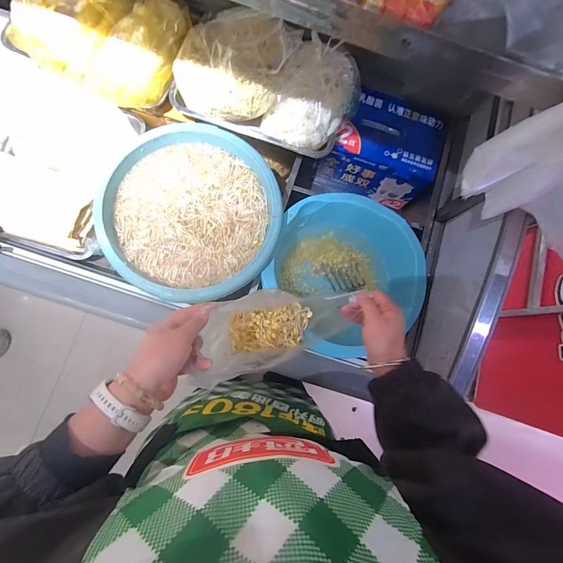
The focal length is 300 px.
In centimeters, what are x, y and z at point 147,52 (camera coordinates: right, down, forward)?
(-28.5, -48.9, 63.8)

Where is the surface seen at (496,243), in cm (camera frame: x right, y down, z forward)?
(39.7, -6.9, 55.3)

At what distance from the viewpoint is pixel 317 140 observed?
2.248ft

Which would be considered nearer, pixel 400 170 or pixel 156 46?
pixel 156 46

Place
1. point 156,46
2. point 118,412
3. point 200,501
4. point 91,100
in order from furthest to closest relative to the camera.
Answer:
1. point 91,100
2. point 156,46
3. point 118,412
4. point 200,501

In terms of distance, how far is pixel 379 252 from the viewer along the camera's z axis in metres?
0.792

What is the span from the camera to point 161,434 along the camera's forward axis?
41.9 cm

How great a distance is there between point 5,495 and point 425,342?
27.20 inches

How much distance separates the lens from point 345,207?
29.68 inches

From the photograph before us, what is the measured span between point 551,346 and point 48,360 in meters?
1.893

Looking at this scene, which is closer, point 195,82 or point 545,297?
point 195,82

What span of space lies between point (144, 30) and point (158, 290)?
557mm

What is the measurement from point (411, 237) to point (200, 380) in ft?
1.887

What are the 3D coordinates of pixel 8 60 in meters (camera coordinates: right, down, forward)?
(-0.767, -0.620, 0.839)

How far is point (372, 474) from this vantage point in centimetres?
26.6

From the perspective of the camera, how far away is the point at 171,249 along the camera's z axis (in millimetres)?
640

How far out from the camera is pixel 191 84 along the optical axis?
66.3cm

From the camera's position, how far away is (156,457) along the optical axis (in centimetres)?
38.4

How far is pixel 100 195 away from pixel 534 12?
73.1cm

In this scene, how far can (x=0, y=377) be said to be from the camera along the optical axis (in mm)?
1219

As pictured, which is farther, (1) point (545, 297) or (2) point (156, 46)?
(1) point (545, 297)

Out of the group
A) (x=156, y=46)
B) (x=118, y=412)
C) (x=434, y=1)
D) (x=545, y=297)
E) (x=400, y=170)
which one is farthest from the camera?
(x=545, y=297)

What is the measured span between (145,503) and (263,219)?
1.757 ft
